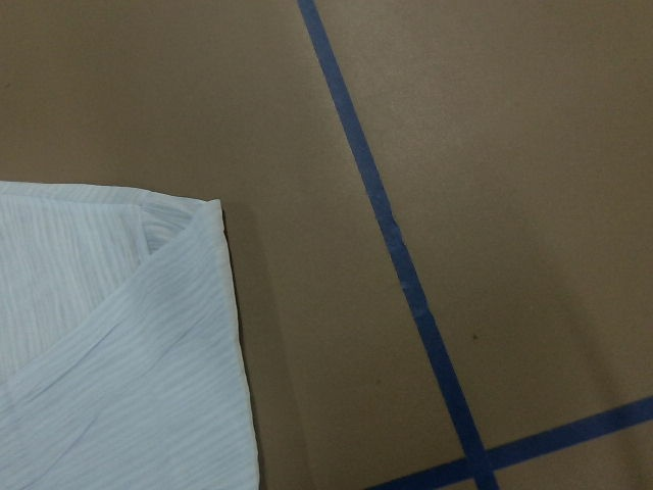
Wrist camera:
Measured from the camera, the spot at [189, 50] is 12.2 in away.
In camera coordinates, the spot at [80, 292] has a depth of 11.4 in.
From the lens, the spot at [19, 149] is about 12.6 in away.
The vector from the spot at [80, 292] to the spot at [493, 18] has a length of 11.7 in.
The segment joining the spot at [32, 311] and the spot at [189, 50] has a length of 7.6 in.
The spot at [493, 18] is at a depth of 10.9 in.
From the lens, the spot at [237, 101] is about 11.7 in away.
